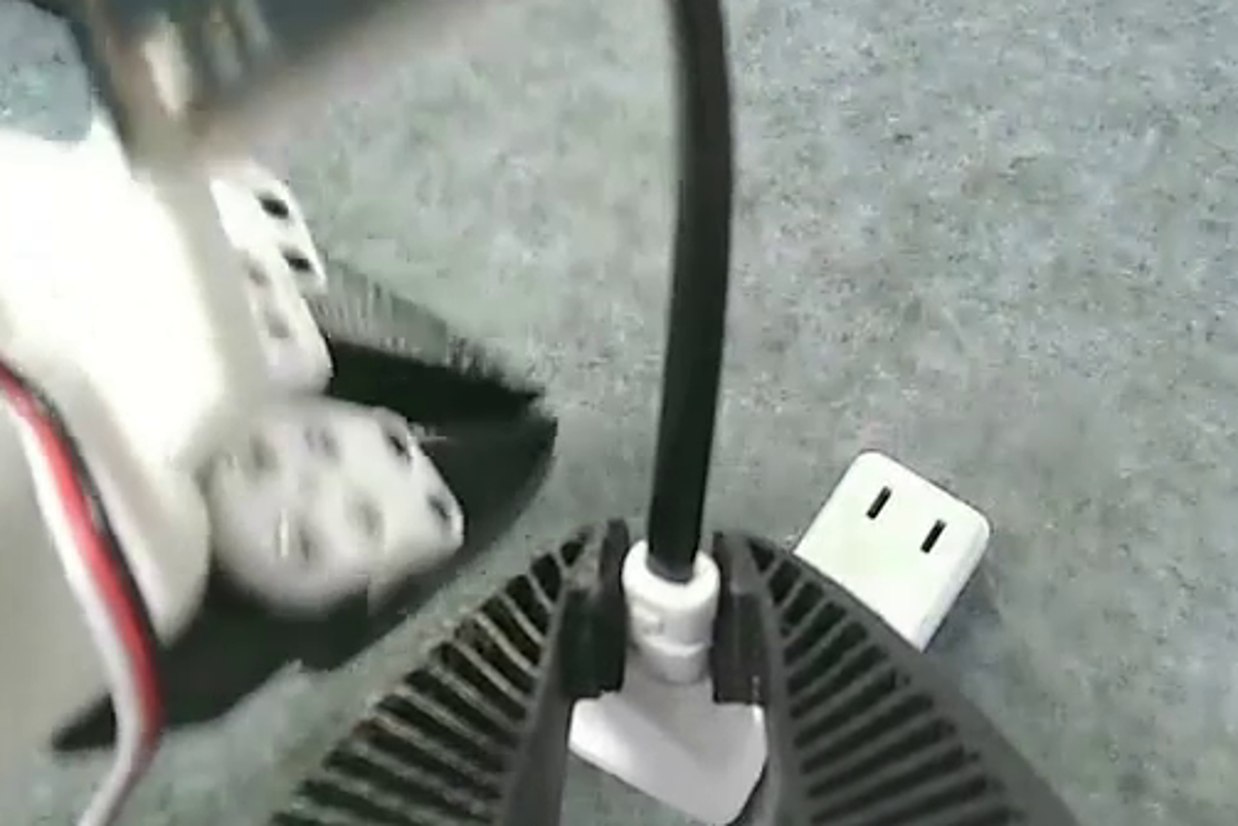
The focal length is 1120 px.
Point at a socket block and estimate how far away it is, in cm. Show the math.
Pixel: (893, 541)
Edges: (830, 499), (962, 589)
Apparent size = sqrt((962 - 830)^2 + (589 - 499)^2) = 160 px
Actual size: about 3.2 cm
Distance from the camera = focal length * actual size / apparent size = 1120 * 3.2 / 160 = 22.4 cm
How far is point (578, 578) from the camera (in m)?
0.12
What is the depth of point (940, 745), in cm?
9.3
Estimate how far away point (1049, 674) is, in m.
0.23
